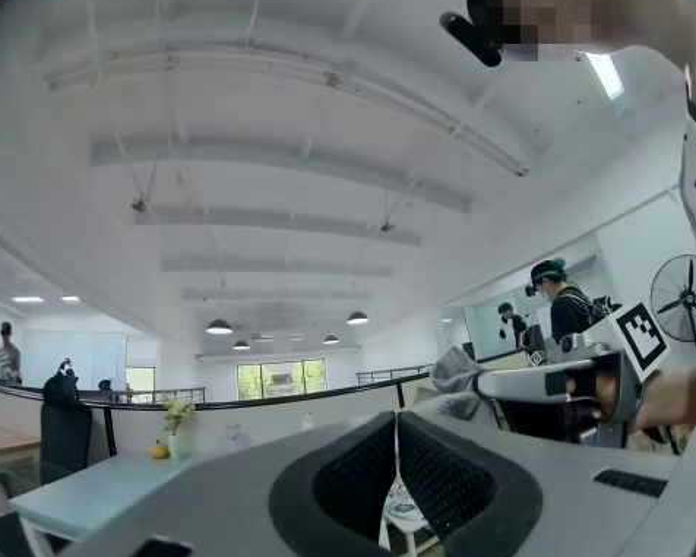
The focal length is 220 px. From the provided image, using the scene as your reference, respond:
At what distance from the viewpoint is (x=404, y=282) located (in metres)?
5.535

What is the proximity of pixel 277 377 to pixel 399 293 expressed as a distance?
13.487 feet

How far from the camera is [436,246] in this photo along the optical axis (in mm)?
4464

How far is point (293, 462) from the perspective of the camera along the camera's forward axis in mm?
59

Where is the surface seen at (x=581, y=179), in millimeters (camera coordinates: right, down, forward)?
(2829, -1398, 1756)

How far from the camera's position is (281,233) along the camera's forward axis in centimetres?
421.5

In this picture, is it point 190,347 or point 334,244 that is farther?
point 190,347

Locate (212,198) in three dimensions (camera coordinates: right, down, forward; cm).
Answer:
(-212.2, -126.5, 324.8)

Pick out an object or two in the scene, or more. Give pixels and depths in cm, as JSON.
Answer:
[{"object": "cloth", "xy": [455, 373], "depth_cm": 17.7}]

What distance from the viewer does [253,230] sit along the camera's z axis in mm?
4035

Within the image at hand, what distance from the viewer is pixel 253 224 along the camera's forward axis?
3.758 m

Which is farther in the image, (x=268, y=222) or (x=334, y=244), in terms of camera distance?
(x=334, y=244)

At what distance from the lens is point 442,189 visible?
3.293m

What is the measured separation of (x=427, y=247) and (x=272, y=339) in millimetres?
5126

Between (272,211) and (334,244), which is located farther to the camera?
(334,244)

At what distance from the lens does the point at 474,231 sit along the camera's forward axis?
11.561 feet

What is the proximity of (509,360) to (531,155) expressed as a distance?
2711mm

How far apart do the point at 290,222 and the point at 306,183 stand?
0.919 metres
